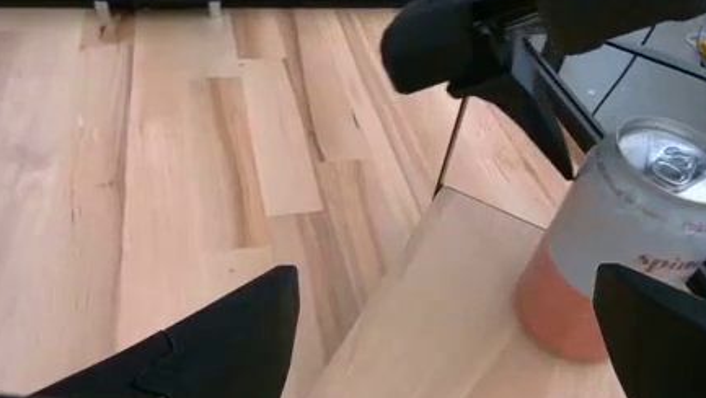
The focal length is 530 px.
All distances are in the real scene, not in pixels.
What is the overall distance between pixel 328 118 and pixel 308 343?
8.71 inches

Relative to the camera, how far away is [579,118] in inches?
19.32

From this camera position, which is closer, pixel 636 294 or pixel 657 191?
pixel 636 294

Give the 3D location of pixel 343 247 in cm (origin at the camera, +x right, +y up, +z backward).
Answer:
(-0.6, -3.4, -37.5)

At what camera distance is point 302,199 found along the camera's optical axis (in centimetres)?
40.3

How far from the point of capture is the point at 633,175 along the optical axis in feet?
0.69

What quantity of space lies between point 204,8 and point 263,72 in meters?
0.13

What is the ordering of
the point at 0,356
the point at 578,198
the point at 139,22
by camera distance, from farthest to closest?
1. the point at 139,22
2. the point at 0,356
3. the point at 578,198

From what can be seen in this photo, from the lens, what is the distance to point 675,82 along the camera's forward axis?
2.27 m

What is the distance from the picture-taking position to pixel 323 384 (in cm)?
25.9

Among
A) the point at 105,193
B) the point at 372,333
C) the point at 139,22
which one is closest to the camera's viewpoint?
the point at 372,333

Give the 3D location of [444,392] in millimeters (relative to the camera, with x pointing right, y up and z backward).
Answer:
(46, -96, -260)

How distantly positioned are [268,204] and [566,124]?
30.1 cm

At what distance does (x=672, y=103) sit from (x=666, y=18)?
2.40 m

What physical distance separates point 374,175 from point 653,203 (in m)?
0.25

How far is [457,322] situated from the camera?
0.29 metres

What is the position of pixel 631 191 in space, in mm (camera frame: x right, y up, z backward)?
(116, 3, -210)

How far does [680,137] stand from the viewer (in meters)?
0.22

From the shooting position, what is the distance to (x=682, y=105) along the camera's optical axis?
213.9cm

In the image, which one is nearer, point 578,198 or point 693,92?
point 578,198

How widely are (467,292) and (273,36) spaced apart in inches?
14.78

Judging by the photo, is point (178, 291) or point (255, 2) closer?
point (178, 291)

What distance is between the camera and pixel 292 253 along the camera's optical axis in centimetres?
36.8
